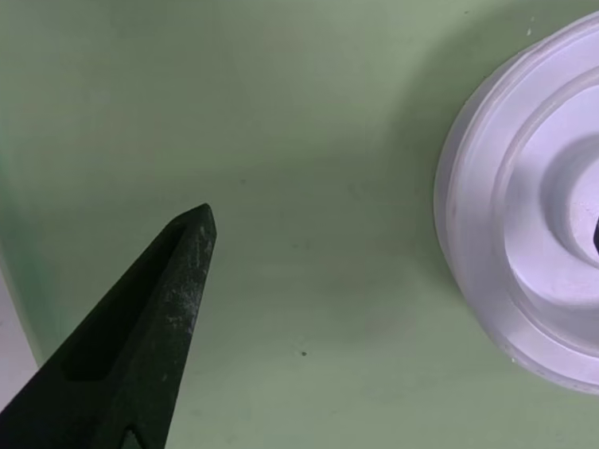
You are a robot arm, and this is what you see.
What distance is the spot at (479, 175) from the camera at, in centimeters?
12.5
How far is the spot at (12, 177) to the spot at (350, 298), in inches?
4.7
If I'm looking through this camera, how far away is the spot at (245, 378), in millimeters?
184
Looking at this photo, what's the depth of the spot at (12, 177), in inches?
7.3
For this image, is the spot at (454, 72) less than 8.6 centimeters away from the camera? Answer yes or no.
No
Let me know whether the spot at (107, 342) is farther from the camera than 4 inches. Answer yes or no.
No
